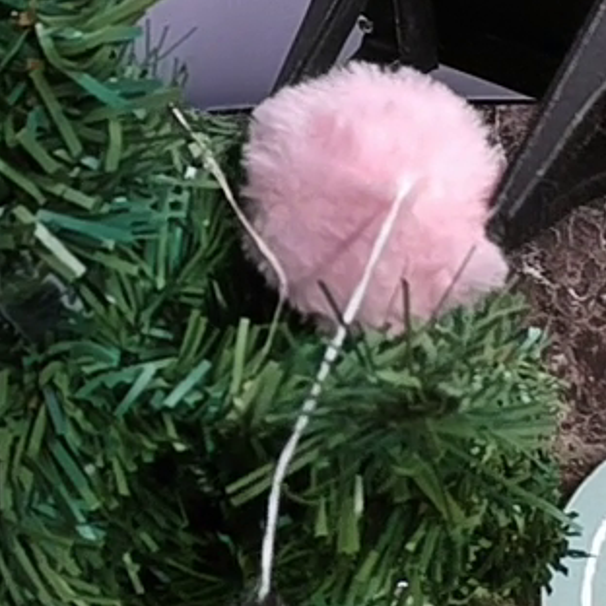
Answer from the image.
Prompt: Let me know the depth of the pink pompom at pixel (371,210). In cm, please. No need to be exact.
Response: 12 centimeters

Prompt: Does the width of the pink pompom at pixel (371,210) exceed 10 centimeters?
Response: no

